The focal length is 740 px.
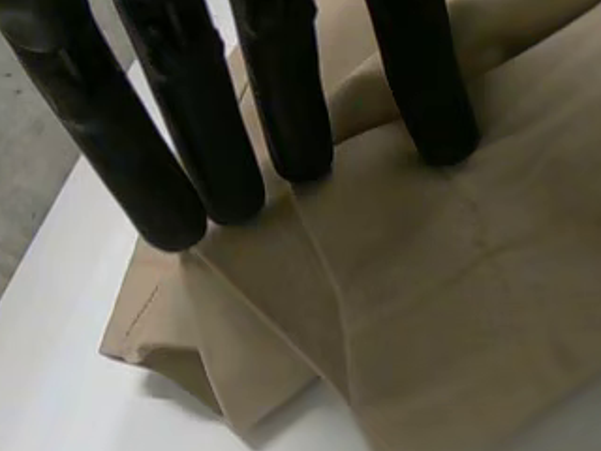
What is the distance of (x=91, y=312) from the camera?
35.7 cm

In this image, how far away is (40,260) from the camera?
19.15 inches

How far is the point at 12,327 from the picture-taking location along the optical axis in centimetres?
45.4

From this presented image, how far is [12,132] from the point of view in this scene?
0.554 meters

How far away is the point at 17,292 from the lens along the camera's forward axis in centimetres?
48.9
